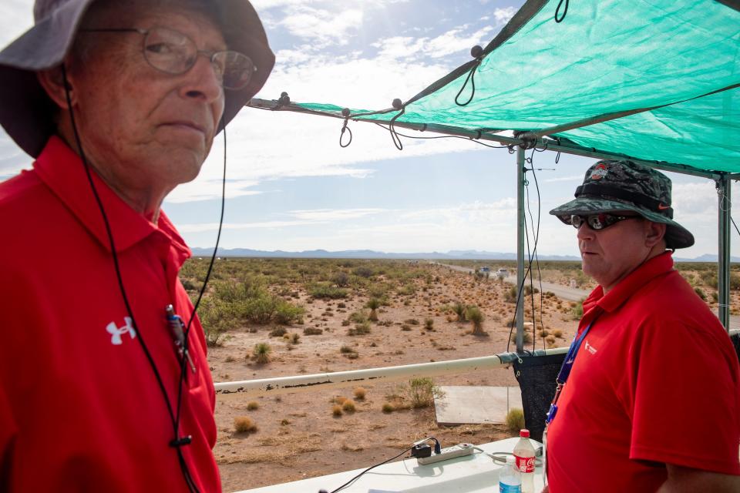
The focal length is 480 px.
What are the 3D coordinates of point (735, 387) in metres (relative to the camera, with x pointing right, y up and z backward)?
(1.17, -0.45, -1.52)

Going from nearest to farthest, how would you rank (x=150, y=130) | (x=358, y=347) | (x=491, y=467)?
1. (x=150, y=130)
2. (x=491, y=467)
3. (x=358, y=347)

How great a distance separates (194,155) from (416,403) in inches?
371

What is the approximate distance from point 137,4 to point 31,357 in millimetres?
790

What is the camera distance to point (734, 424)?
4.74 ft

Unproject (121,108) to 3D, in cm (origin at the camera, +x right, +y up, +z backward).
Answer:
(-54, 30, -104)

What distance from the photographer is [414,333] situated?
17.7m

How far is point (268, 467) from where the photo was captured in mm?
6953

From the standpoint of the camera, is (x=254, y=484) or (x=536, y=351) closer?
(x=536, y=351)

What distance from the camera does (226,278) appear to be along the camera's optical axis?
38438mm

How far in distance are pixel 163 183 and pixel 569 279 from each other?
190 feet

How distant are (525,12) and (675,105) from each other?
179 cm

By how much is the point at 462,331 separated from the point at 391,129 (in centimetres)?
1571

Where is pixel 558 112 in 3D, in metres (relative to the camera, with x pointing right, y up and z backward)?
(1.39, 0.99, -3.51)

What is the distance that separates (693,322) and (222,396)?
2.34 m

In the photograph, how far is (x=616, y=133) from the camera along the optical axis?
407 centimetres

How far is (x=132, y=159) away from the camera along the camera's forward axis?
3.51 ft

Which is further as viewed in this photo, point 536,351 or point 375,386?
point 375,386

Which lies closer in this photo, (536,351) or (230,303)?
(536,351)

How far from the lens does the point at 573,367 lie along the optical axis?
2.02 m

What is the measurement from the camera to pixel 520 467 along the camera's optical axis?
2.71 metres

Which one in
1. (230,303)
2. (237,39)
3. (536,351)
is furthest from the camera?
(230,303)

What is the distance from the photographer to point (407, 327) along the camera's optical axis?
61.1 ft
